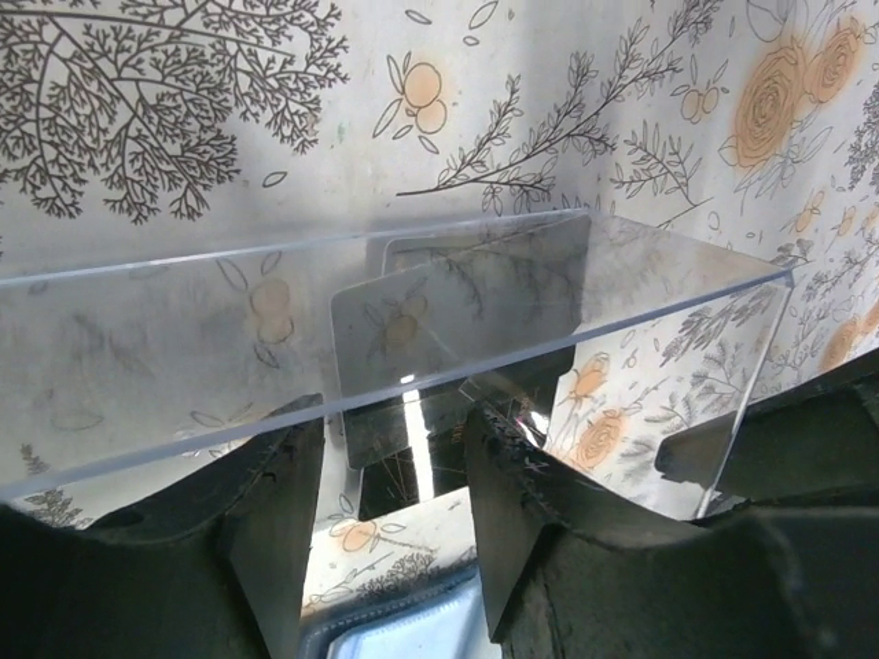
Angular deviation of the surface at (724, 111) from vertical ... 90 degrees
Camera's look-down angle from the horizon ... 45 degrees
